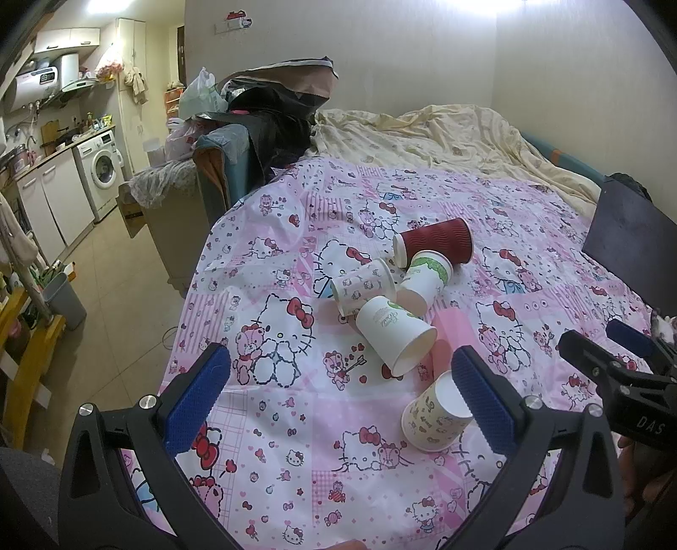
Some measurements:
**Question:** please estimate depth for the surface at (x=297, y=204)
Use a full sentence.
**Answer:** The distance from the camera to the surface at (x=297, y=204) comes out to 537 millimeters.

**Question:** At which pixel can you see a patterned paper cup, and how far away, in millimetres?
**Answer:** (x=436, y=415), 191 millimeters

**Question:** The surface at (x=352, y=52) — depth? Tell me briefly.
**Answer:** The surface at (x=352, y=52) is at a depth of 1153 millimeters.

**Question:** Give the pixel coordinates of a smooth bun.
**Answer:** I can't answer that: there isn't a smooth bun in the photo.

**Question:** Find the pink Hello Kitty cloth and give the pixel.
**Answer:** (x=296, y=423)

